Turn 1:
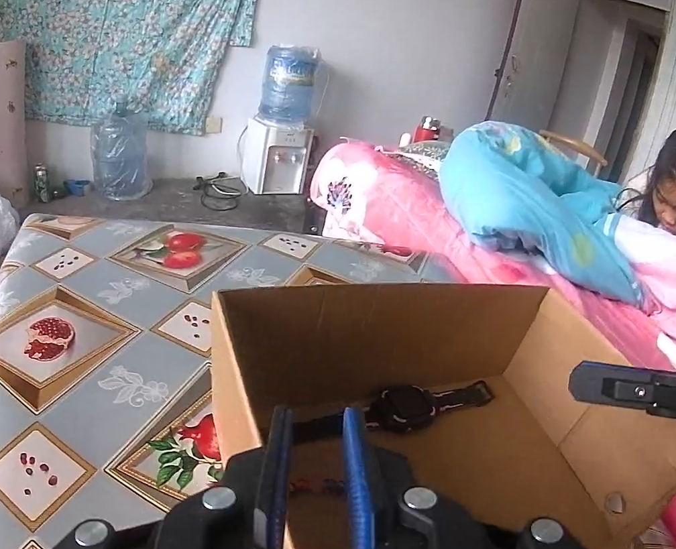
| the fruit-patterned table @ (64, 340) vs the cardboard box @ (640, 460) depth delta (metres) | 0.071 |
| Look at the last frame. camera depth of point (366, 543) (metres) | 0.067 |
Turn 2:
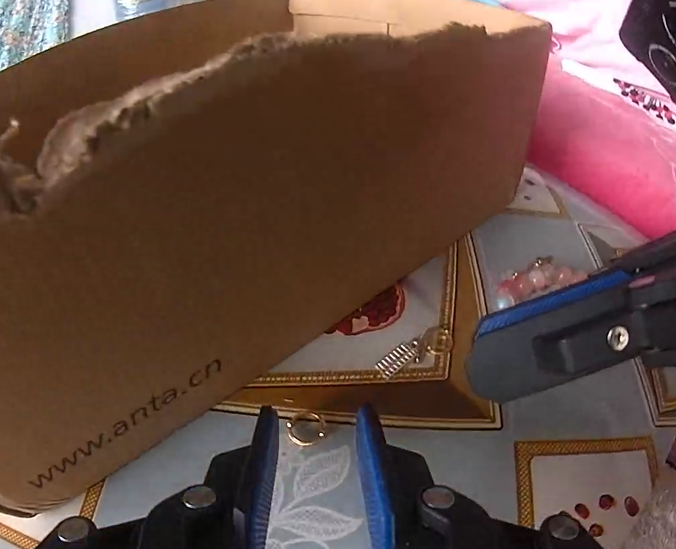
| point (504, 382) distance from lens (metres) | 0.091 |
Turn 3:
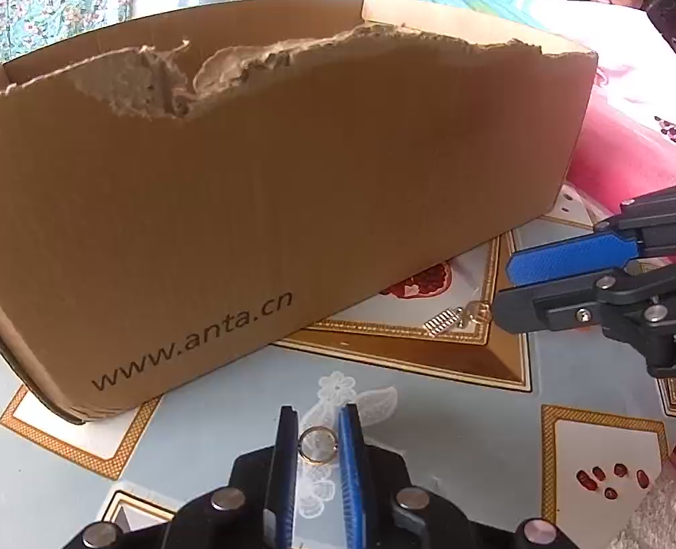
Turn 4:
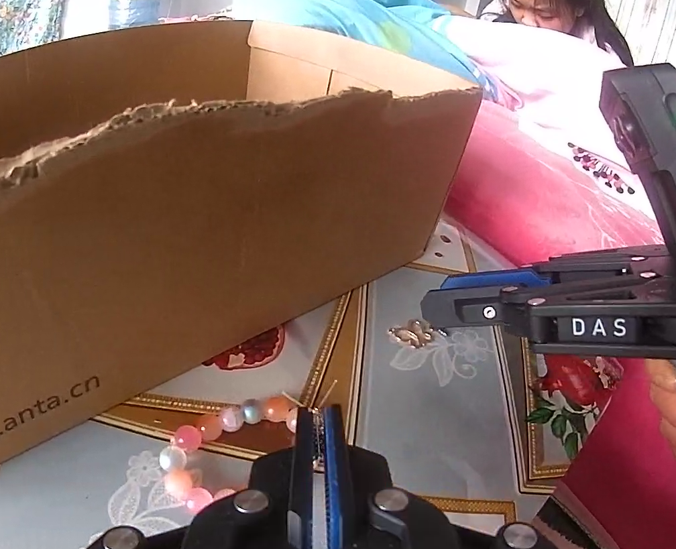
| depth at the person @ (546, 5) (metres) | 0.588 |
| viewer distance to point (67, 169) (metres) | 0.079 |
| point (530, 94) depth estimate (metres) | 0.524 |
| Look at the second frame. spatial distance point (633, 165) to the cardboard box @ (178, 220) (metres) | 0.332 |
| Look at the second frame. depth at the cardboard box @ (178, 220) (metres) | 0.087 |
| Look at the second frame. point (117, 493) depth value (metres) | 0.109 |
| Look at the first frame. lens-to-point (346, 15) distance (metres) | 1.871 |
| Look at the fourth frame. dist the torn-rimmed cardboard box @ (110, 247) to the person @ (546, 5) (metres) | 0.844 |
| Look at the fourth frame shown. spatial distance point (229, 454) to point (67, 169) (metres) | 0.112 |
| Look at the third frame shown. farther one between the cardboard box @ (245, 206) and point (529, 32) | point (529, 32) |
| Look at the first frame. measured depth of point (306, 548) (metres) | 0.205 |
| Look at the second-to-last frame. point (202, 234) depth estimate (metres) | 0.108 |
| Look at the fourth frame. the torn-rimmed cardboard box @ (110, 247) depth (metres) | 0.102 |
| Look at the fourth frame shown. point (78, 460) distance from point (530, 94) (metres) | 0.651 |
